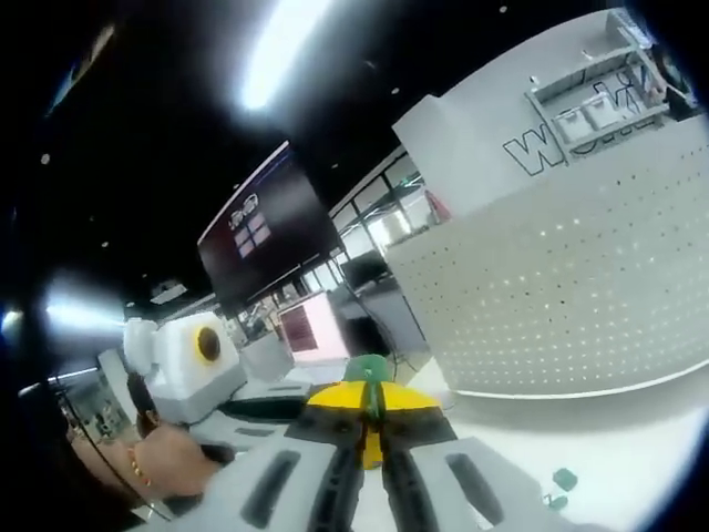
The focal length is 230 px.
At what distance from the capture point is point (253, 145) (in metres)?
2.133

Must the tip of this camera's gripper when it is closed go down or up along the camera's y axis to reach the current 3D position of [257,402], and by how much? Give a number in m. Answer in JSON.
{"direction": "down", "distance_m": 0.039}

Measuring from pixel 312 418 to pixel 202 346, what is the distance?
3.97 inches

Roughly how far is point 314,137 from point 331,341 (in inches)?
104.53

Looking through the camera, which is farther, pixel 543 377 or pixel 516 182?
pixel 516 182

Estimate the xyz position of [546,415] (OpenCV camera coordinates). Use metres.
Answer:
(0.310, 0.251, 0.263)

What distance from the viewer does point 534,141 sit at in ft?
5.700

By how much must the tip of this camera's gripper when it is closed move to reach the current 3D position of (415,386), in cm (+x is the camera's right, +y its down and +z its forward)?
(11.9, 26.6, 46.8)

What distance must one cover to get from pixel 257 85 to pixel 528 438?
2.205 meters

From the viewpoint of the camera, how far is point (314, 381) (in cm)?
67.4

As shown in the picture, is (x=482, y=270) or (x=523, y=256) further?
(x=482, y=270)

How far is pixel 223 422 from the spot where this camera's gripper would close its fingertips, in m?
0.112

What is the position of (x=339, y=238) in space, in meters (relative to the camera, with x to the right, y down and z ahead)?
(-0.072, -0.079, 0.557)

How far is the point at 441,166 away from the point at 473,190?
1.580ft

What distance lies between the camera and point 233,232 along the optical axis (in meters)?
0.677

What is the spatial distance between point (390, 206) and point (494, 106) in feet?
8.764

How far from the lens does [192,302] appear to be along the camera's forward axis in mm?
4915

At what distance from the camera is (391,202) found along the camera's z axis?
4.204m

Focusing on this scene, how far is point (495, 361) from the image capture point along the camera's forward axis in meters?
0.365

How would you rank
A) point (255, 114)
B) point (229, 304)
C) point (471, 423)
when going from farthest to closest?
point (255, 114) → point (229, 304) → point (471, 423)

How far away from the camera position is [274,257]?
2.080 feet

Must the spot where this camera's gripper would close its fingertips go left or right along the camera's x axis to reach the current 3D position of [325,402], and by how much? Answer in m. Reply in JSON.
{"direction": "left", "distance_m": 0.028}

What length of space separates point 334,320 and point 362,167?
3745 mm

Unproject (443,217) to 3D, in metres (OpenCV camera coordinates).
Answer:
(0.887, -0.647, 2.664)

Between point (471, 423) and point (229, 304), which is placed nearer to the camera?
point (471, 423)

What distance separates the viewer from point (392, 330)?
2.698 meters

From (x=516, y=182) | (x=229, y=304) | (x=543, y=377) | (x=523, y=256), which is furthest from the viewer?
(x=516, y=182)
